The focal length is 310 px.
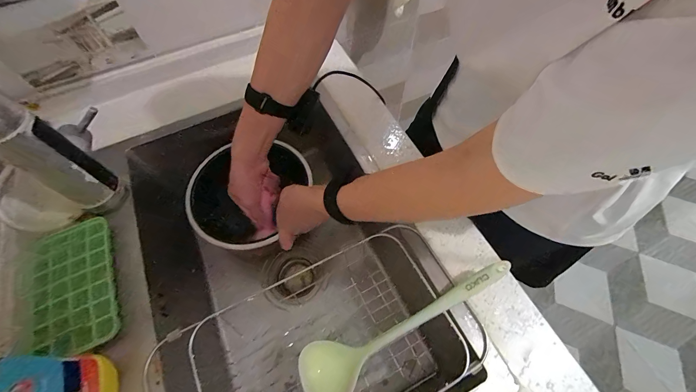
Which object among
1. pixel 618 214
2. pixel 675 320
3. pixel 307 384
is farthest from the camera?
pixel 675 320

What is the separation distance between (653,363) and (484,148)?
4.772 feet

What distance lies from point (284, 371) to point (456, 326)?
0.315 m

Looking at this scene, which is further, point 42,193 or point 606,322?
point 606,322

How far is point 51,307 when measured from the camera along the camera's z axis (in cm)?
38.9

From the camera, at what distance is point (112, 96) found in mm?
580

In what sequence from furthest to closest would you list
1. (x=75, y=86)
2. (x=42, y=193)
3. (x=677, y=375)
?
1. (x=677, y=375)
2. (x=75, y=86)
3. (x=42, y=193)

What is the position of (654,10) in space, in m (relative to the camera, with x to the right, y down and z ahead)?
(0.125, -0.076, 0.126)

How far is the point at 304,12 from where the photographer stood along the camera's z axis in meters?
0.358

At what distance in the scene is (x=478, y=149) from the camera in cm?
24.9

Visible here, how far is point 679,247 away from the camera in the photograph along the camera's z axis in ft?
4.400

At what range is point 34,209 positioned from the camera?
1.550 ft

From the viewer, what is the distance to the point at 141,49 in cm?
55.5

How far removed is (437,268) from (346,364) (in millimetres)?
178

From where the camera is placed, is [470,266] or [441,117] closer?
[470,266]

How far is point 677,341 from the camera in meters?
1.097

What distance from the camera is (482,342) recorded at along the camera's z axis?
37.5 cm

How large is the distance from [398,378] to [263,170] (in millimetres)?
423

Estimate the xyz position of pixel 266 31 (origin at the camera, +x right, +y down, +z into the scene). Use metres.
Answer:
(-0.101, -0.205, 0.383)

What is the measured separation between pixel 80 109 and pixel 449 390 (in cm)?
75.6

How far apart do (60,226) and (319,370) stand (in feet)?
1.467

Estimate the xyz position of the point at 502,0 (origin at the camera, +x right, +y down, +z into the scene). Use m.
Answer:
(0.107, -0.135, 0.212)

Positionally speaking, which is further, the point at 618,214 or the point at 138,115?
the point at 138,115
